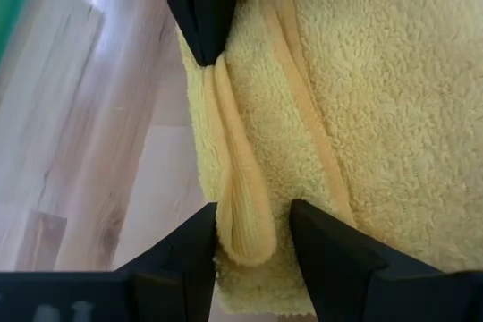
Along the tool's pointing axis, how far past the tip is the yellow towel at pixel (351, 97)?
Answer:
~0.7 in
How far must the arm move sideways so the gripper is aligned with the yellow towel?
Answer:
1.5 in to the right
